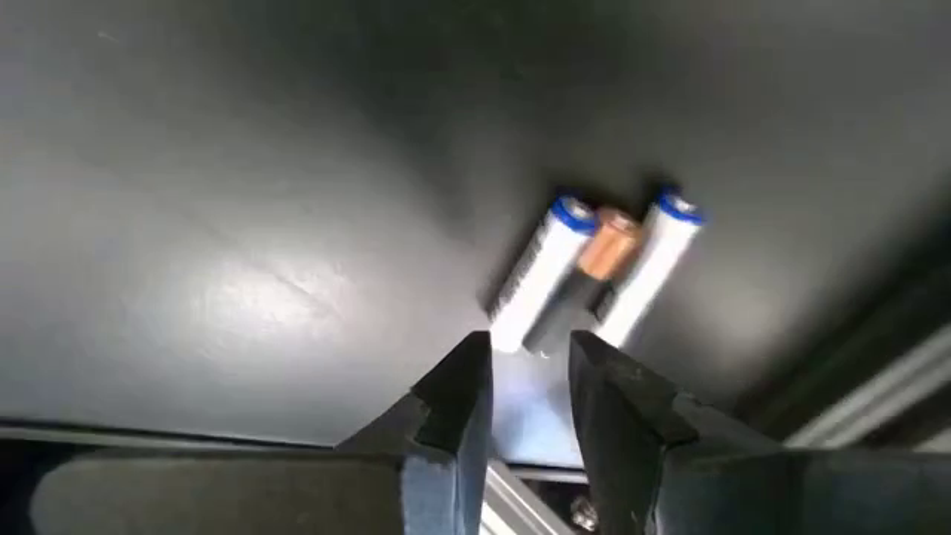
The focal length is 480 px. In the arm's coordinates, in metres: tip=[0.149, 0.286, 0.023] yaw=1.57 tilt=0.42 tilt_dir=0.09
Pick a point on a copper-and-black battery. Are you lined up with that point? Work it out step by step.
Copper-and-black battery: at (612, 245)
Where the gripper would land: (522, 327)
Error right in the picture ≈ 0.018 m
Error up in the picture ≈ 0.023 m
Picture right, in the arm's axes = (cos(yaw), sin(yaw)) = (cos(1.57), sin(1.57)) = (0.001, 1.000)
Picture up, in the arm's axes = (-sin(yaw), cos(yaw)) = (-1.000, 0.001)
Move = error right × picture right + error up × picture up = 0.018 × (0.001, 1.000) + 0.023 × (-1.000, 0.001) = (-0.023, 0.018) m
Goal = tip + move = (0.149, 0.286) + (-0.023, 0.018) = (0.126, 0.304) m
Length of the move = √((-0.023)² + 0.018²) = 0.029 m
Lined up (within 0.02 m)? 0.029 ≥ 0.02, so no
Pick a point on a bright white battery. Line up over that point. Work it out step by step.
Bright white battery: at (569, 225)
Where the gripper would land: (522, 327)
Error right in the picture ≈ 0.008 m
Error up in the picture ≈ 0.029 m
Picture right, in the arm's axes = (cos(yaw), sin(yaw)) = (cos(1.57), sin(1.57)) = (0.001, 1.000)
Picture up, in the arm's axes = (-sin(yaw), cos(yaw)) = (-1.000, 0.001)
Move = error right × picture right + error up × picture up = 0.008 × (0.001, 1.000) + 0.029 × (-1.000, 0.001) = (-0.029, 0.008) m
Goal = tip + move = (0.149, 0.286) + (-0.029, 0.008) = (0.120, 0.294) m
Length of the move = √((-0.029)² + 0.008²) = 0.030 m
Lined up already (within 0.02 m)? 0.030 ≥ 0.02, so no
